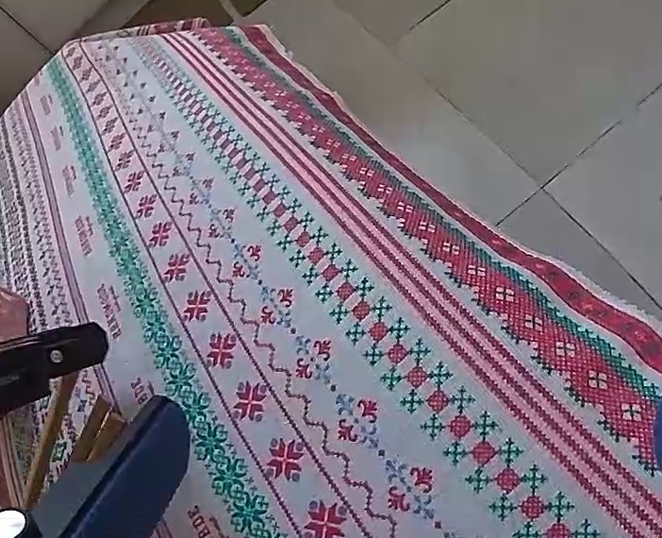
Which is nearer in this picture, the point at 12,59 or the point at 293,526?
the point at 293,526

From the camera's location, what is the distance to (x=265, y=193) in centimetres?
25.9

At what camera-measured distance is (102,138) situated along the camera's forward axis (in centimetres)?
38.4

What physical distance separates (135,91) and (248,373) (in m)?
0.258

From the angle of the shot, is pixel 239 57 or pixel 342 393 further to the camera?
pixel 239 57

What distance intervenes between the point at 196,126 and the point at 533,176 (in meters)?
0.309

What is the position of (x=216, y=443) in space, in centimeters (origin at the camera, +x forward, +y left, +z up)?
(21.9, 4.6, -6.8)

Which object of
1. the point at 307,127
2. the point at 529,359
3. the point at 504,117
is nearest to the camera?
the point at 529,359

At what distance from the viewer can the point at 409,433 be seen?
17.7cm

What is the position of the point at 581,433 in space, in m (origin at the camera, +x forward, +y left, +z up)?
(0.149, -0.069, -0.048)

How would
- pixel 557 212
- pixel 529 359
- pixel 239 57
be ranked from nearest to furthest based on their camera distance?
pixel 529 359 → pixel 239 57 → pixel 557 212

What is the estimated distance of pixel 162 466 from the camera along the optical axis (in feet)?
0.327

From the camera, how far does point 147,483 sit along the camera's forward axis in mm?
94

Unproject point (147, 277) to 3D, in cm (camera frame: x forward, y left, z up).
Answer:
(28.3, 9.3, -0.5)

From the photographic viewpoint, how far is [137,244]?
0.987 feet

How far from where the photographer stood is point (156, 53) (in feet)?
1.303

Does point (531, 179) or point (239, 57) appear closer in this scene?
point (239, 57)

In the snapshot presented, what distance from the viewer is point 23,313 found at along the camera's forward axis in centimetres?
33.7

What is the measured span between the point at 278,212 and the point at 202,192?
2.32 inches

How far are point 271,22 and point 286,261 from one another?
70.8 cm

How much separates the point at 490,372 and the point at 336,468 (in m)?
0.061

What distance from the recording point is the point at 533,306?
0.600 feet

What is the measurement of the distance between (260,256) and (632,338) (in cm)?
15.0
